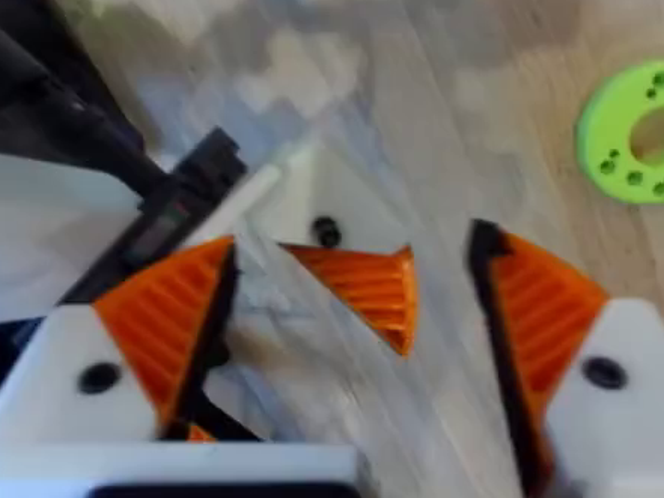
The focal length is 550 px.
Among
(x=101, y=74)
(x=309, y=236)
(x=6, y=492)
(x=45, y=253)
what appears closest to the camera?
(x=6, y=492)

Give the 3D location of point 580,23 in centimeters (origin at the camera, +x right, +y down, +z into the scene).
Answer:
(15.0, -13.7, 33.0)

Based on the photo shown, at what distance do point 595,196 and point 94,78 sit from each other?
1.120ft

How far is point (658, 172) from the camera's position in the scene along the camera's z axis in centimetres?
33.9

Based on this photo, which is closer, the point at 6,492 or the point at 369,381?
the point at 6,492

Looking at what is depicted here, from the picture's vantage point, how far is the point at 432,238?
0.389 m

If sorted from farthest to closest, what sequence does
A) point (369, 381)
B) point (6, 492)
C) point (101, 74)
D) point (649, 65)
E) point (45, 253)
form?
point (369, 381) > point (101, 74) > point (649, 65) > point (45, 253) > point (6, 492)

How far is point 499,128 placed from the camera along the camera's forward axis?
0.357 meters

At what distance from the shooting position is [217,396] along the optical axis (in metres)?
0.454

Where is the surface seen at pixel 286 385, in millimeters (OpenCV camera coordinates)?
(-36, 111, 445)

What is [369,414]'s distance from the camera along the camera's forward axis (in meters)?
0.450

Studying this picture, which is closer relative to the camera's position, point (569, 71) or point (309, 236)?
point (309, 236)

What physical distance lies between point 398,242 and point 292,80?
0.189 meters

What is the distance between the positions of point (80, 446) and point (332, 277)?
0.395 ft

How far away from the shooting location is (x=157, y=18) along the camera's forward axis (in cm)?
34.8

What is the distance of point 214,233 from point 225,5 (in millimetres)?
217

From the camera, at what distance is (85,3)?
0.348 metres

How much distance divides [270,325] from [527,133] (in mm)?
231

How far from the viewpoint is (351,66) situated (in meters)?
0.350

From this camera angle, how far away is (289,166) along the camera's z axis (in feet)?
0.614

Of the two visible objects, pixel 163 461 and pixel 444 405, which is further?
pixel 444 405

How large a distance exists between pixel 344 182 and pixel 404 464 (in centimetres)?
34.8

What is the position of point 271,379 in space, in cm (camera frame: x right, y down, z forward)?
(-4.8, 10.5, 44.4)
